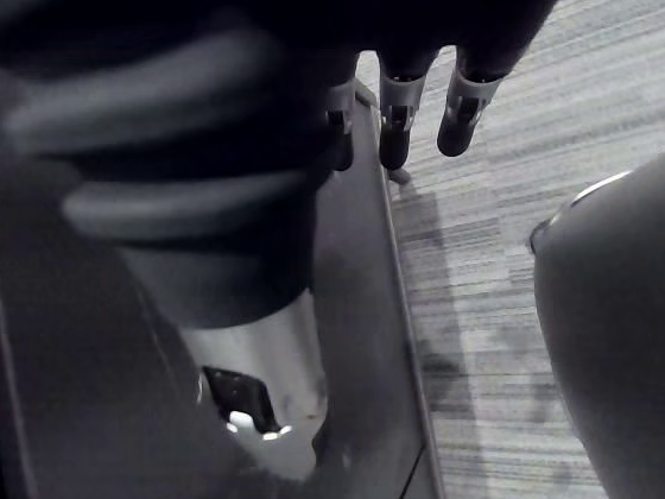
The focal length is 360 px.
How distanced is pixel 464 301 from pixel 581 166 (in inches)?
10.14

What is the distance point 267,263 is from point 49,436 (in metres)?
0.080

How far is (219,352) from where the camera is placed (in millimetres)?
63

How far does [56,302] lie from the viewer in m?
0.094

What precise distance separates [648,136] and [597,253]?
0.475 metres

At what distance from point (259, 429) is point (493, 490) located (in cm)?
67.1

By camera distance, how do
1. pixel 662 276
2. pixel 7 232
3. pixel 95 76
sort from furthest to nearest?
pixel 662 276, pixel 7 232, pixel 95 76

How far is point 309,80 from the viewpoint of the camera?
4.7cm

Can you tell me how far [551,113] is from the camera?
525 millimetres

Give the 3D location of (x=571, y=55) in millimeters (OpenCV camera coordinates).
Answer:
(344, -279, 510)

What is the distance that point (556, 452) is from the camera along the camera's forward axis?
53.2cm

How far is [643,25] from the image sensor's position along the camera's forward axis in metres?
0.470

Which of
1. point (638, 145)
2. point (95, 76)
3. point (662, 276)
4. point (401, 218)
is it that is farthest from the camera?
point (401, 218)

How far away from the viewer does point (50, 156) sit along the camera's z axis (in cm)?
4.6

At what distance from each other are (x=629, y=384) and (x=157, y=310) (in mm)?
173

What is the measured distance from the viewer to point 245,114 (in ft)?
0.142

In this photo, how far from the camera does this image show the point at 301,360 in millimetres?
71

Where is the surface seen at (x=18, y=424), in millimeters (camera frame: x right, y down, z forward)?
(-73, 41, 83)

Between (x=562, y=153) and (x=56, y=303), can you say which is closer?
(x=56, y=303)

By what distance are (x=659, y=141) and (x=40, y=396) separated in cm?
65.7

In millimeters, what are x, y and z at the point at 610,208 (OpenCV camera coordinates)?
(116, -17, 147)

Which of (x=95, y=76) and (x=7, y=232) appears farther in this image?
(x=7, y=232)

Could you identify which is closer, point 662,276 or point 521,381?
point 662,276
